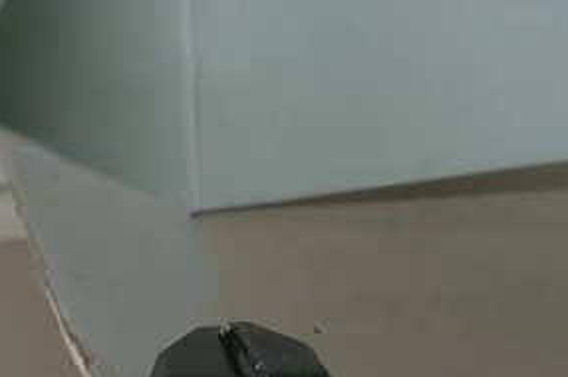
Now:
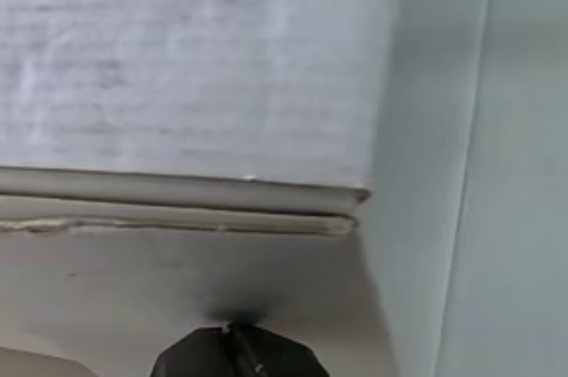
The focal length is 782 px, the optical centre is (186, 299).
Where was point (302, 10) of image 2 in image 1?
out of view
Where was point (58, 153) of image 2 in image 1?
out of view
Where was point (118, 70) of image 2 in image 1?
out of view
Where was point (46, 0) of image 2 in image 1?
out of view
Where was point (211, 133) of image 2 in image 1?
out of view
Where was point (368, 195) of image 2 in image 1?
out of view
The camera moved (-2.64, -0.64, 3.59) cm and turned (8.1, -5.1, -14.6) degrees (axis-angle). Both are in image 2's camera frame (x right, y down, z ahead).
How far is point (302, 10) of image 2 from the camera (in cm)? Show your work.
Same point in image 1: out of view, so can't triangulate
Depth by eye ≈ 6.8 cm
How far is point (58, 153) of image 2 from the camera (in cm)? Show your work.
Same point in image 1: out of view, so can't triangulate
Depth by eye ≈ 7.2 cm
